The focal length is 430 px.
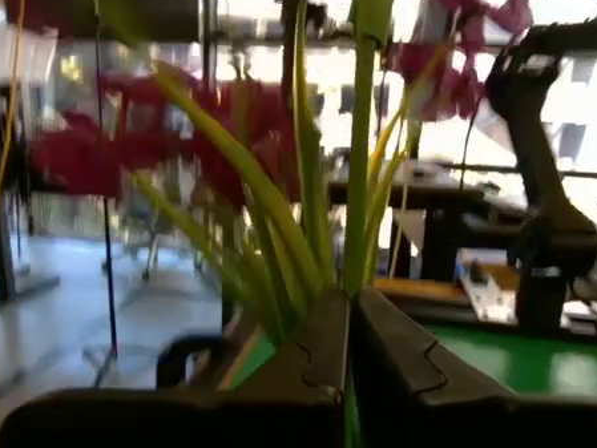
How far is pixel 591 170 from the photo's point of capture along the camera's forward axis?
120.04 inches

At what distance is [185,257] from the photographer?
138.22 inches

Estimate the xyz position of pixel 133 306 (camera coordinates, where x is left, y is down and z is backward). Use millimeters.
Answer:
(1009, 506, -2658)

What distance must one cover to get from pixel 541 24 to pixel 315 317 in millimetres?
653

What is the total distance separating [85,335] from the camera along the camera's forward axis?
231.5 centimetres

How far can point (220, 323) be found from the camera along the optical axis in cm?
248.4

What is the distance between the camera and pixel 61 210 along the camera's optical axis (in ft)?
12.19

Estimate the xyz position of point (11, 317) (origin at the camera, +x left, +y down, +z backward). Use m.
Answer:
(1.644, 0.534, -2.489)

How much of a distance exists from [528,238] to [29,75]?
3.75m

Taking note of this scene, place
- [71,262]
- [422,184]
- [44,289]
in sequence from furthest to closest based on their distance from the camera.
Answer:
[71,262], [44,289], [422,184]

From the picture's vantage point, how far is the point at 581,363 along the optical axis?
0.48 meters

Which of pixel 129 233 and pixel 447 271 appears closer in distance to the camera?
pixel 447 271

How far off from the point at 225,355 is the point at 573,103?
341.7 cm

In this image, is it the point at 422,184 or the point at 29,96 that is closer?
the point at 422,184

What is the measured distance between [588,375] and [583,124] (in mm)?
3208

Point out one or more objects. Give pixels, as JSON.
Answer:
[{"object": "green stem", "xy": [362, 140]}]

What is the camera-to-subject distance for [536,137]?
588mm

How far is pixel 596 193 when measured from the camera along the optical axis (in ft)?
9.94
